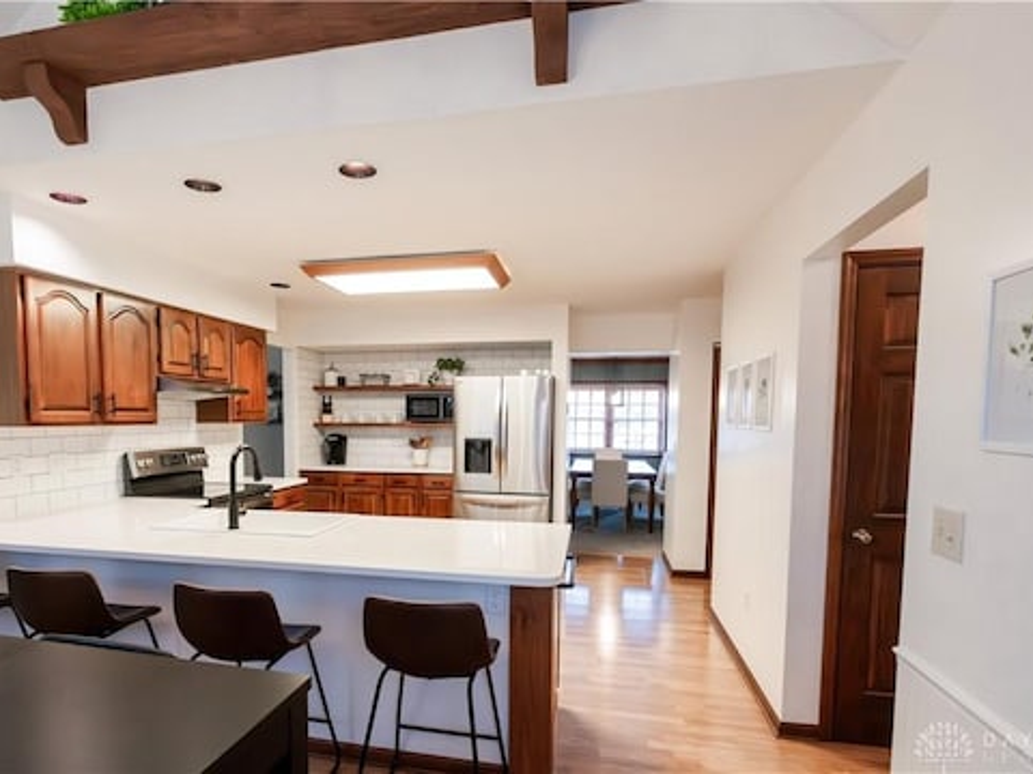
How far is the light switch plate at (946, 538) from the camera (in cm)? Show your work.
Edge pixels: (950, 508), (947, 560)
True size: about 12.0 cm
Size in the image = sqrt((950 - 947)^2 + (560 - 508)^2) = 52 px
Focal length: about 540 px
Depth = focal length * true size / size in the image = 540 * 12.0 / 52 = 124.6 cm
